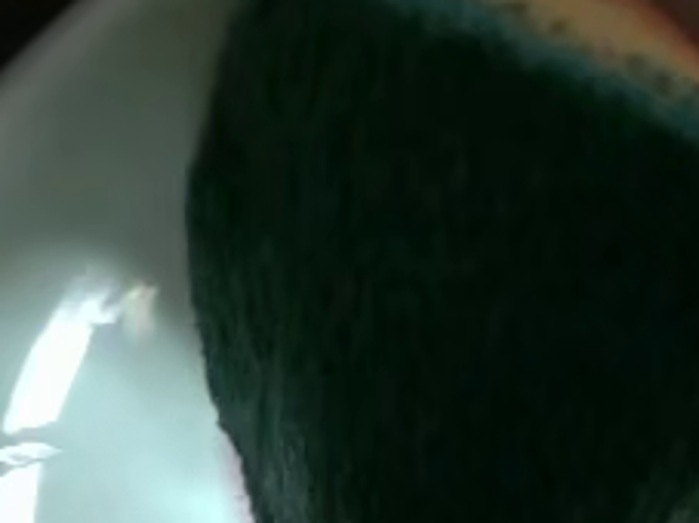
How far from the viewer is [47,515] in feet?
0.343

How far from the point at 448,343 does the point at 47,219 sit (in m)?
0.041

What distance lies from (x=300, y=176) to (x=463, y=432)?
0.081 feet

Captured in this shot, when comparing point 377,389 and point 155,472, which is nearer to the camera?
point 377,389

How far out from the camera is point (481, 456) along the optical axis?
7.2 centimetres

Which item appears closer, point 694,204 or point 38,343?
point 694,204

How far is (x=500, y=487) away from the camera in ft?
0.236

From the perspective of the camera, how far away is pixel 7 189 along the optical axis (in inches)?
3.66

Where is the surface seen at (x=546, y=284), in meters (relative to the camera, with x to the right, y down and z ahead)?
(0.014, 0.002, 0.073)

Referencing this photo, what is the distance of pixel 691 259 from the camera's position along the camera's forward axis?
73 millimetres

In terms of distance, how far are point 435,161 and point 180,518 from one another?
5.1 cm

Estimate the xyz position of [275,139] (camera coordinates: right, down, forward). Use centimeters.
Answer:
(-0.6, -1.0, 8.4)

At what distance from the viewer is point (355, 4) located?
0.080 m

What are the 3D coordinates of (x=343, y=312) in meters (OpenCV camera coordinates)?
(0.000, 0.004, 0.077)

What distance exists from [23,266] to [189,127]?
0.84 inches

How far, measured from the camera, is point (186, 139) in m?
0.090

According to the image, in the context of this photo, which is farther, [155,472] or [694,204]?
[155,472]

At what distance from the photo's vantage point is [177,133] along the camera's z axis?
90mm

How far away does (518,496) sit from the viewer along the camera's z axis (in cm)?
7.2
